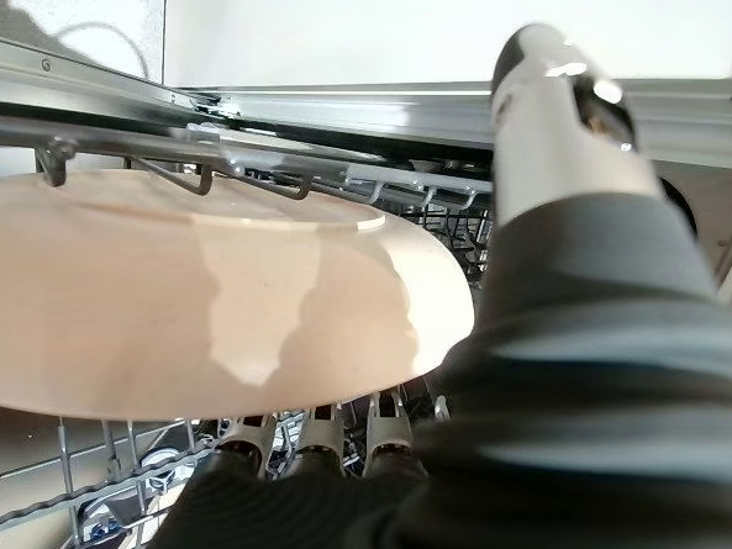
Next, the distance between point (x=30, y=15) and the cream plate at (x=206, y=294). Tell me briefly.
Approximately 69.9 cm.
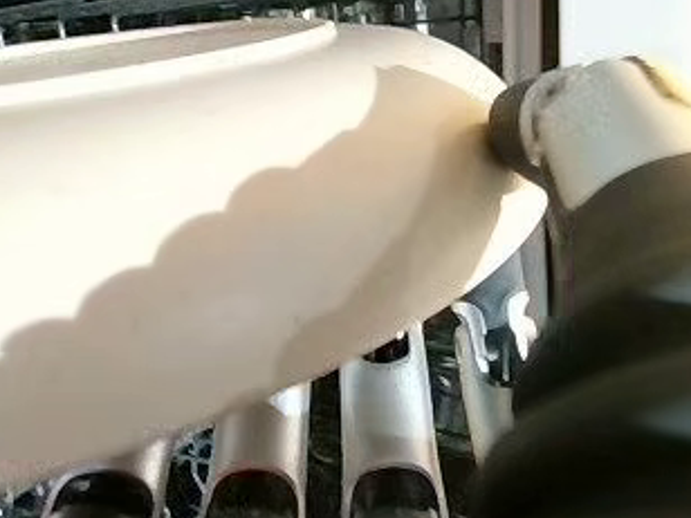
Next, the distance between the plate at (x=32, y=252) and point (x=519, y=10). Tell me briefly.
Approximately 26.1 cm.
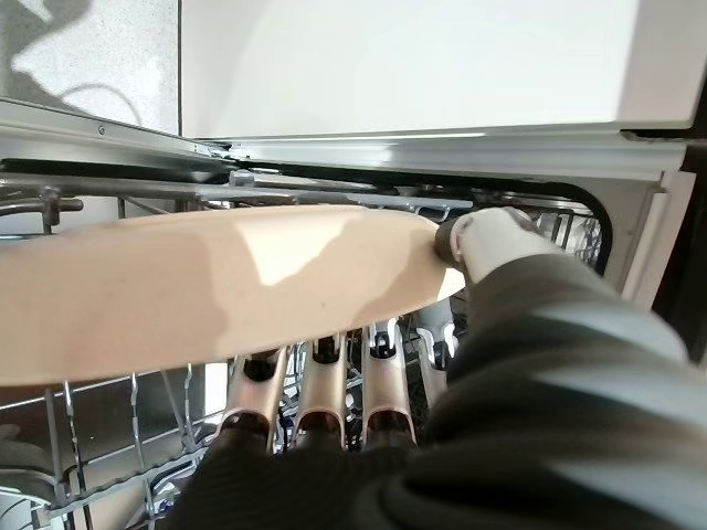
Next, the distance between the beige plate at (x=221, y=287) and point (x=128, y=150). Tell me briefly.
Approximately 35.0 cm.
